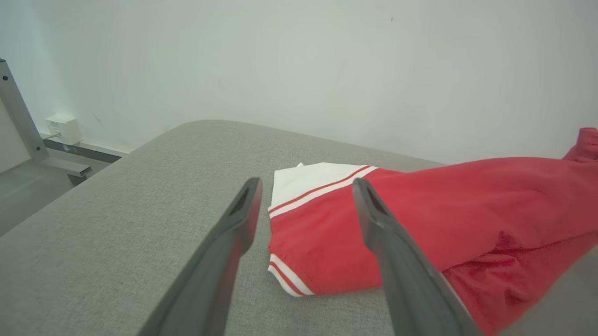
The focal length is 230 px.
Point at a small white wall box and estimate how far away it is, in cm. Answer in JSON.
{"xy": [61, 122], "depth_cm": 72.8}
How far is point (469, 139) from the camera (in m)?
0.602
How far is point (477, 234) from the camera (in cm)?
20.6
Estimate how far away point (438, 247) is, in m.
0.207
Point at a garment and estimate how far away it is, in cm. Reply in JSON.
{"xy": [495, 213], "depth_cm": 21.5}
